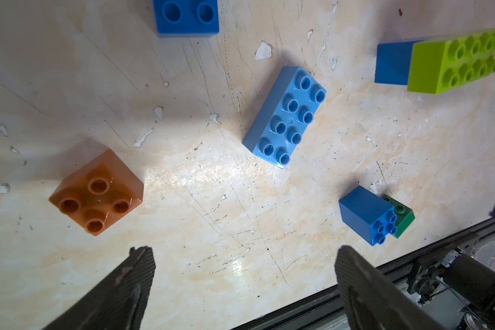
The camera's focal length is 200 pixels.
The along-axis distance from the fingertips to the lego bricks at (x=284, y=117) works out to 7.1 cm.
To bring the tool in line with the lego bricks at (x=284, y=117), nudge it right.
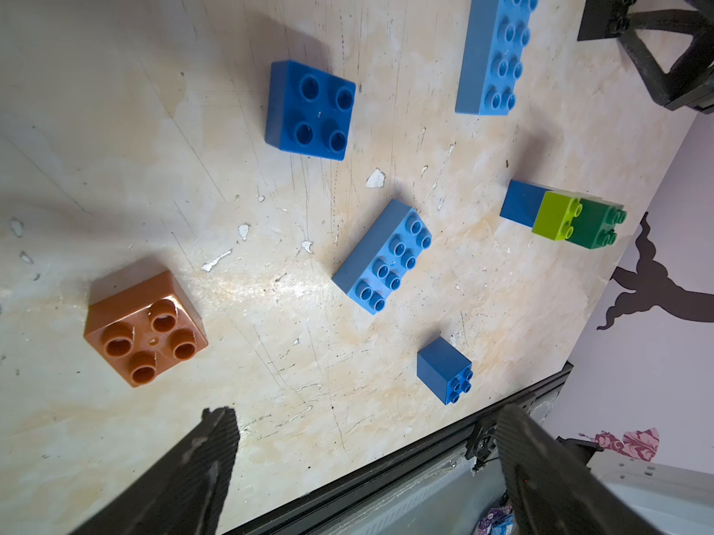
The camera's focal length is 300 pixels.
The along-axis distance from the fingertips to the brown square studded brick at (x=145, y=329) works out to 3.1 cm.
To bring the tool in line with the blue square studded brick at (x=309, y=110), nudge it left.
